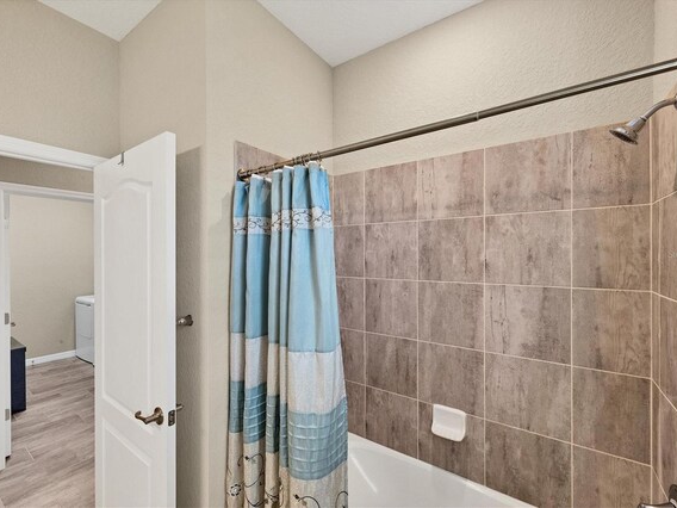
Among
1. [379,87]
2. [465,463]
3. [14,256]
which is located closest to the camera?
[465,463]

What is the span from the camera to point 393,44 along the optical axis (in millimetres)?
1740

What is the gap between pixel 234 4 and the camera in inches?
53.6

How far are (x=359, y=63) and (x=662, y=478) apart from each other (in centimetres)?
217

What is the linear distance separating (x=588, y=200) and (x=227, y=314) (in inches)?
57.5

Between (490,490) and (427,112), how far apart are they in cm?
175

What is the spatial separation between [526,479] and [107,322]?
1904 mm

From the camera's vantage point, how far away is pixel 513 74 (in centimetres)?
143

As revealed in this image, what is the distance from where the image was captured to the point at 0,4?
4.15ft

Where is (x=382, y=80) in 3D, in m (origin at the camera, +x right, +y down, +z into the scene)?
(0.24, -0.95, 1.78)

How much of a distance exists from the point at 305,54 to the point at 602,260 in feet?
5.54

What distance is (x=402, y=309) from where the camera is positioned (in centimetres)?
165

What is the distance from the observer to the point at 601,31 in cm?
126

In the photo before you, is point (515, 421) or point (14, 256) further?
point (14, 256)

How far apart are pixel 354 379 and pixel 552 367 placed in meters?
0.96

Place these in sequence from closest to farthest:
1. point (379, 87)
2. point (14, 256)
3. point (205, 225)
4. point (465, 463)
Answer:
point (205, 225) → point (465, 463) → point (379, 87) → point (14, 256)

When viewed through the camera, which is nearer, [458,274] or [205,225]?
[205,225]

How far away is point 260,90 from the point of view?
1474 millimetres

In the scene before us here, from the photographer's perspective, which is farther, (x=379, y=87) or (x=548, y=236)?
(x=379, y=87)

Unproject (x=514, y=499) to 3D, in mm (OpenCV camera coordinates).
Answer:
(728, 1018, 1370)

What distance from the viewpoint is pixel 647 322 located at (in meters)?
1.15

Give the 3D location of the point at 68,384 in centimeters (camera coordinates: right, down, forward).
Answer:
(-318, 153, 371)

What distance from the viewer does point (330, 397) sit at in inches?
46.7
